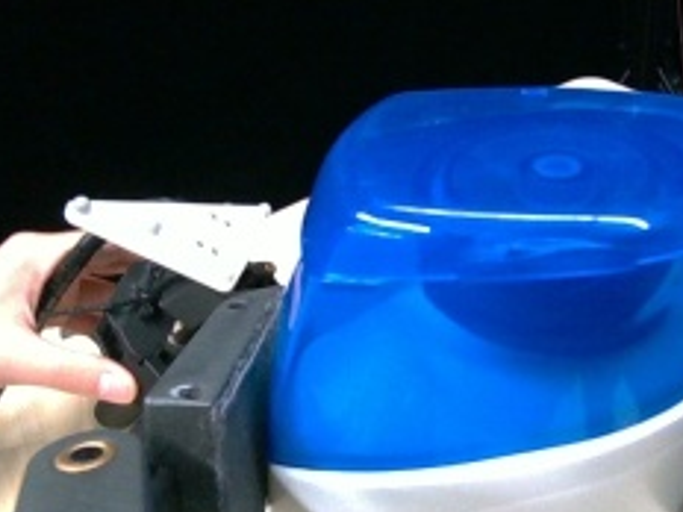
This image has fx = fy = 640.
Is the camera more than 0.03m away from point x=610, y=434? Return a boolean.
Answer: true
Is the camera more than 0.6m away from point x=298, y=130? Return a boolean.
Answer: true
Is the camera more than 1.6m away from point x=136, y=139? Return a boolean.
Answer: false
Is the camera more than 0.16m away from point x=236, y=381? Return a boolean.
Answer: false
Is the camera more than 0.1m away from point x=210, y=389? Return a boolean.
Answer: false
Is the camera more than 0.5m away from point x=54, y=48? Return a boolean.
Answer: true
